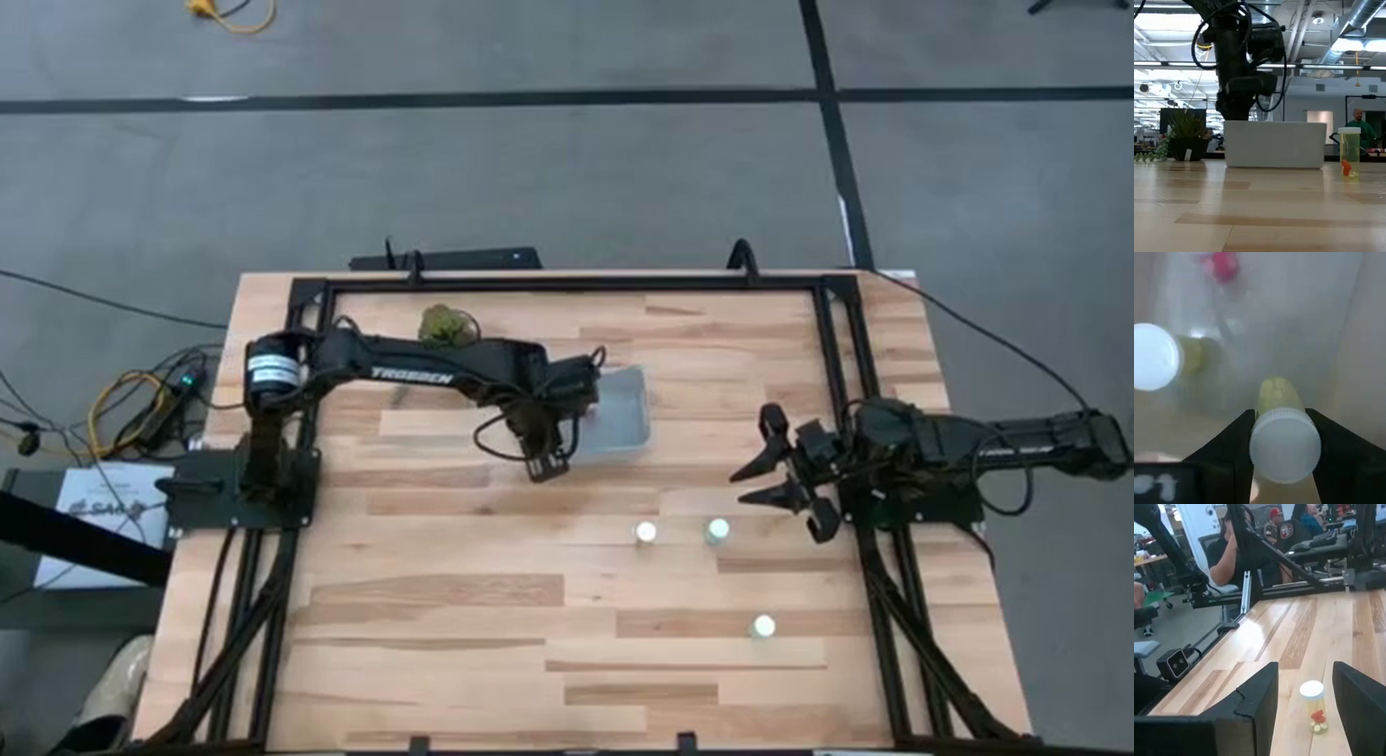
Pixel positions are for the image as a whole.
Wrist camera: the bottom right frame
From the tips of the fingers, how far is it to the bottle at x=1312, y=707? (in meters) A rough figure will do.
0.17 meters
